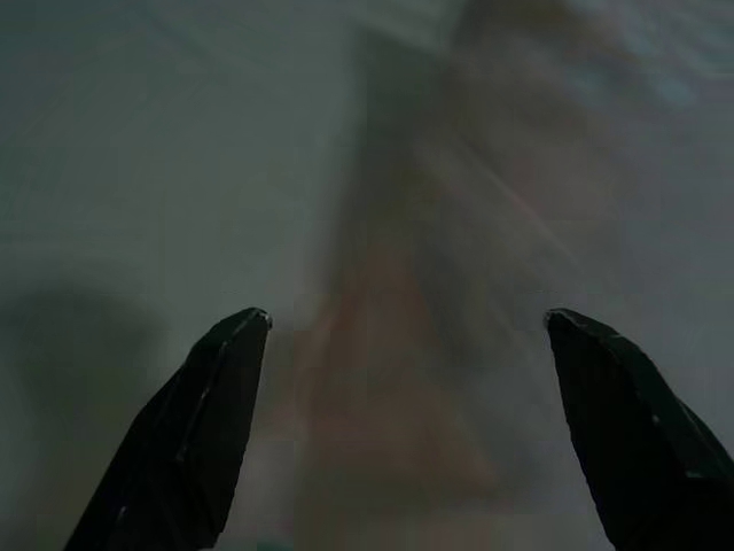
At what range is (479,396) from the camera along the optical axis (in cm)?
14.3

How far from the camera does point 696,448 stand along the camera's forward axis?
68mm

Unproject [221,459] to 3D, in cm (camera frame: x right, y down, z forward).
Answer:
(-2.6, 3.3, 8.2)

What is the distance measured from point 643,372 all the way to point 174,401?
0.08m

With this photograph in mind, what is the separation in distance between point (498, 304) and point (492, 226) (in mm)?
29

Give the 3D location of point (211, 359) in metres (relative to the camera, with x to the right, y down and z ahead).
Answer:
(-0.029, 0.015, 0.084)

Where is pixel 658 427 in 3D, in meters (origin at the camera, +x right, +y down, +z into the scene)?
(0.044, 0.023, 0.071)

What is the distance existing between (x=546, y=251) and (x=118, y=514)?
13.7cm

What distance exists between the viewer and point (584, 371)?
0.10 meters

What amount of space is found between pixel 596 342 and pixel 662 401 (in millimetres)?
18

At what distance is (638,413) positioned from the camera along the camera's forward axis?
75mm

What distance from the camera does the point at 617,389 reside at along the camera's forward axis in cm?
8.2

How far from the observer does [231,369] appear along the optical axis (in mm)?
88

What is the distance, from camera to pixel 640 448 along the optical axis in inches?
2.90

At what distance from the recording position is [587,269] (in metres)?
0.15

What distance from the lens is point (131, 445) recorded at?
0.225ft
